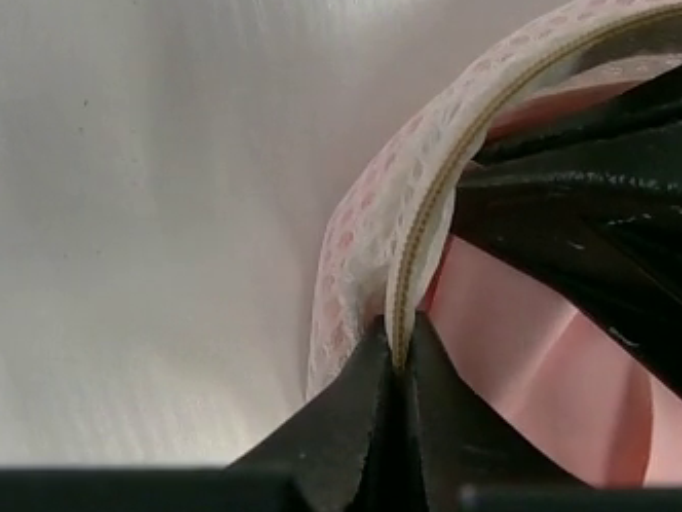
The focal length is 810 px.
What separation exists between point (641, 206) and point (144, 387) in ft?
0.34

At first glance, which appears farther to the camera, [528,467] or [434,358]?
[434,358]

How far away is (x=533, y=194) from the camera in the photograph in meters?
0.13

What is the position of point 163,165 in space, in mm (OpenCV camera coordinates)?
(-33, -17, 154)

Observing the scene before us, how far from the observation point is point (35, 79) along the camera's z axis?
0.462 ft

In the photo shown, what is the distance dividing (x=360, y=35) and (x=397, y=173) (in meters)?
0.04

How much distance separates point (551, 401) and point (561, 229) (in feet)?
0.25

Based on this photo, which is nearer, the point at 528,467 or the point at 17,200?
the point at 528,467

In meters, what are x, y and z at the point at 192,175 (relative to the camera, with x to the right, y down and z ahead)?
(-0.028, -0.015, 0.157)

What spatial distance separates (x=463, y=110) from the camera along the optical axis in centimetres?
13.5

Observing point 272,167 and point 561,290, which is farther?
point 272,167

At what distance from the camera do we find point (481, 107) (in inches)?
5.23

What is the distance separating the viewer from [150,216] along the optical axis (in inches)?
6.11

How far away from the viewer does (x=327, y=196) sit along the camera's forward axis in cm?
17.0

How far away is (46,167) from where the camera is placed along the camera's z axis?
0.14 metres

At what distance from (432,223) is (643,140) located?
0.120ft

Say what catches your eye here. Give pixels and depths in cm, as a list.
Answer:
- bra (547,373): 18.8 cm

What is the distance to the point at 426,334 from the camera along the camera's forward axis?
12.9 cm
